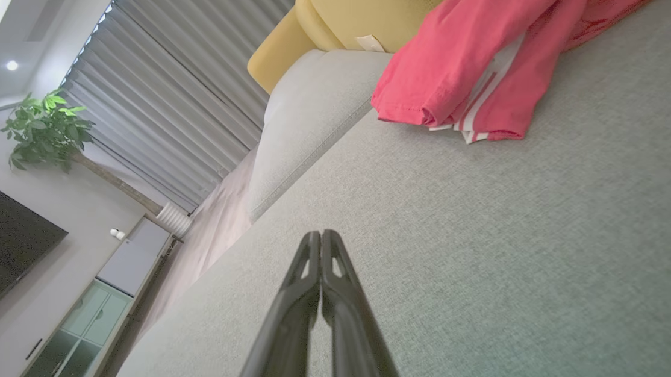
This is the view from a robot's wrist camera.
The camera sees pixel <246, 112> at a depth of 148 inches.
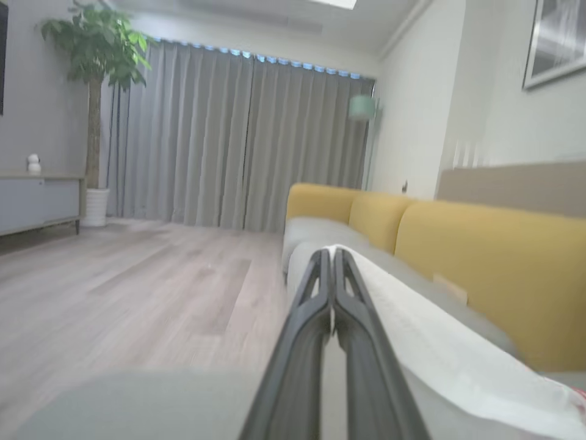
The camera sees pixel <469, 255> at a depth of 40 inches.
